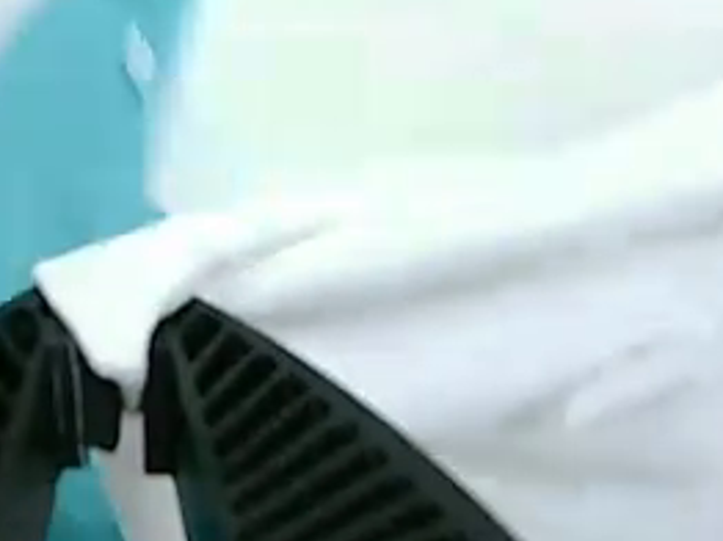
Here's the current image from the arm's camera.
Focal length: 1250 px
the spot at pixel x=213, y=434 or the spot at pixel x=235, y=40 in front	spot at pixel x=213, y=434
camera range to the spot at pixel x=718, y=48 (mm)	310
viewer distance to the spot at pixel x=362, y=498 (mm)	100
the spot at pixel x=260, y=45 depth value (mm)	339
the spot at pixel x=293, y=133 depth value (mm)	328
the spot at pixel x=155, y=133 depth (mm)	340
